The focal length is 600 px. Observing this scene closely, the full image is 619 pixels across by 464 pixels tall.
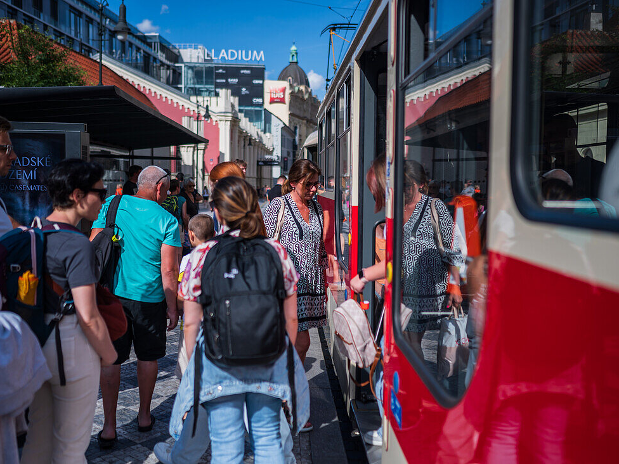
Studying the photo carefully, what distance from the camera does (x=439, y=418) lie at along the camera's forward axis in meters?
1.81

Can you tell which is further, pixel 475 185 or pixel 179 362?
pixel 179 362

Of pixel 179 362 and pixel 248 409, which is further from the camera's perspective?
pixel 179 362

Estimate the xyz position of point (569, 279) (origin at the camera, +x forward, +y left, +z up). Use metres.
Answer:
(1.09, -0.48, -0.09)

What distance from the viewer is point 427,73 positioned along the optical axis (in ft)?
7.19

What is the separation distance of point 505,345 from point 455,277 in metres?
1.08

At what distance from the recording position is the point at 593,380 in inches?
40.1

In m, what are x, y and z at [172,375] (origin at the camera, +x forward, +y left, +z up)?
(5.46, 1.26, -1.31)

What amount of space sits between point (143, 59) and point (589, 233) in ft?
204

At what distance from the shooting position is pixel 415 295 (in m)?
2.45

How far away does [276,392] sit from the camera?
2.51 meters

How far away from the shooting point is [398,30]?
8.30 ft

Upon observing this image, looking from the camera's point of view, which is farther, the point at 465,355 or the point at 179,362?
the point at 179,362

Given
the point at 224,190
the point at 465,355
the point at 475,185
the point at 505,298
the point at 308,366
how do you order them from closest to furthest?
the point at 505,298
the point at 465,355
the point at 475,185
the point at 224,190
the point at 308,366

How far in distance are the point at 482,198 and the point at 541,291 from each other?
0.66 metres

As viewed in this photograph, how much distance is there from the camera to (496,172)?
1445mm

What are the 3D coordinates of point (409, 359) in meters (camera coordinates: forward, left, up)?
(2.29, -0.38, -0.49)

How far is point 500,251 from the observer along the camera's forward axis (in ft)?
4.57

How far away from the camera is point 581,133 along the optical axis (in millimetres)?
3261

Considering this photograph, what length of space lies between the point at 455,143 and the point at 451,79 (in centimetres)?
35

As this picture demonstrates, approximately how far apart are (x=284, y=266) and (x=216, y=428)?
74 centimetres

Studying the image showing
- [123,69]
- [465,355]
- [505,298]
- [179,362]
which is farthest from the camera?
[123,69]

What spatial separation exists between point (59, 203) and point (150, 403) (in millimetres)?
2174
